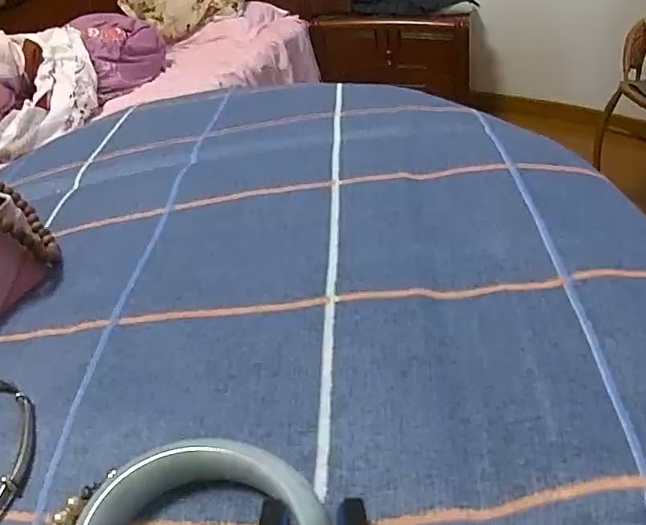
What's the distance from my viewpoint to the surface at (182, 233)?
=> 24 cm
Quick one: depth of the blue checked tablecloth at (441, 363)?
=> 15 cm
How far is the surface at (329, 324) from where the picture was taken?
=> 18 cm
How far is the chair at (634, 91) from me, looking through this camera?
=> 104 cm
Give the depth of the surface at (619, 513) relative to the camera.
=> 10 cm
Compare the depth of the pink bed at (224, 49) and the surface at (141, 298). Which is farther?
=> The pink bed at (224, 49)
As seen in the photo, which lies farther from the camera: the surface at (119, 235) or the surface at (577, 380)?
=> The surface at (119, 235)
